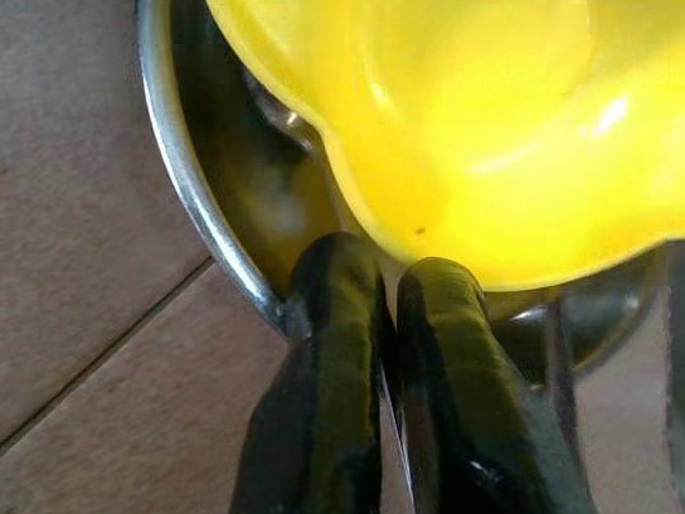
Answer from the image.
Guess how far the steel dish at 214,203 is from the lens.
About 11.0 cm.
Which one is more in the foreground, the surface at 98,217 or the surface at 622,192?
The surface at 98,217.
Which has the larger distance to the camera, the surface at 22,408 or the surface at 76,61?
The surface at 76,61.
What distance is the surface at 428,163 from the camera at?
About 13.1 cm.
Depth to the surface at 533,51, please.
About 13.6 cm.
